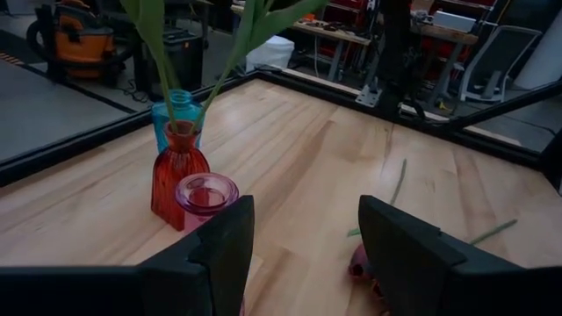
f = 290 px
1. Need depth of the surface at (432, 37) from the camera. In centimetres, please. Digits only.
248.8
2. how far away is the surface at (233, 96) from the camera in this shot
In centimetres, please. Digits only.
67.4
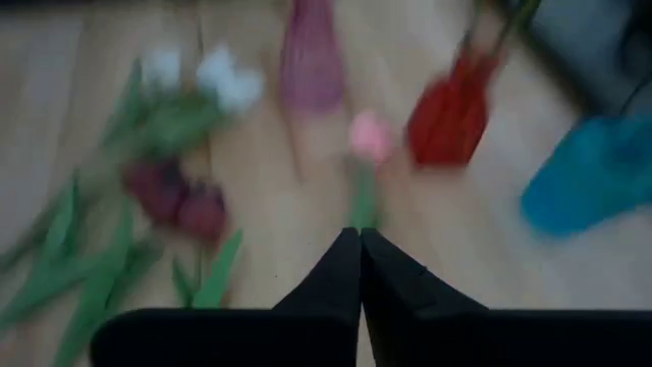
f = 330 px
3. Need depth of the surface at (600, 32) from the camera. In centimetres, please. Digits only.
40.1
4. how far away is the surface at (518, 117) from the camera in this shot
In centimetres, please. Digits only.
33.2
